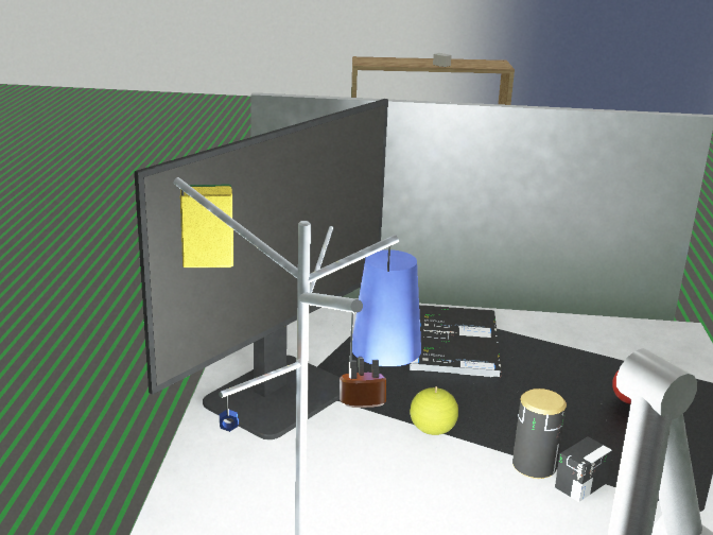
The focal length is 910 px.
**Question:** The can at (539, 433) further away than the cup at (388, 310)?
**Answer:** yes

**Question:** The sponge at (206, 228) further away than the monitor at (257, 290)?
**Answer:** no

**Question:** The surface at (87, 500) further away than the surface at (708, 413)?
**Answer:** yes

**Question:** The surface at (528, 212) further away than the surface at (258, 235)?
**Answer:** yes

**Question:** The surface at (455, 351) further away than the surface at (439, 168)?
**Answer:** no

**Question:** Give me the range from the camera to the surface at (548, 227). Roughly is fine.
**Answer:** ~2.0 m

